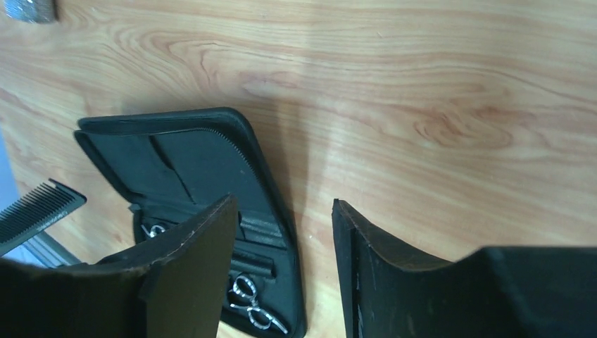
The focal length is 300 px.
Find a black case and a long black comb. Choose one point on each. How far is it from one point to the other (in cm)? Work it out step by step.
Black case: pixel (177, 158), depth ≈ 25.1 cm
Long black comb: pixel (51, 202), depth ≈ 20.4 cm
Difference across the image ≈ 7.5 cm
Depth difference = 25.1 - 20.4 = 4.7 cm
Straight-line distance = sqrt(difference across the image^2 + depth difference^2) = sqrt(7.5^2 + 4.7^2) = 8.9 cm
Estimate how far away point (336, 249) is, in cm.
12.3
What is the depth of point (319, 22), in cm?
17.9
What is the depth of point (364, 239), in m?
0.090
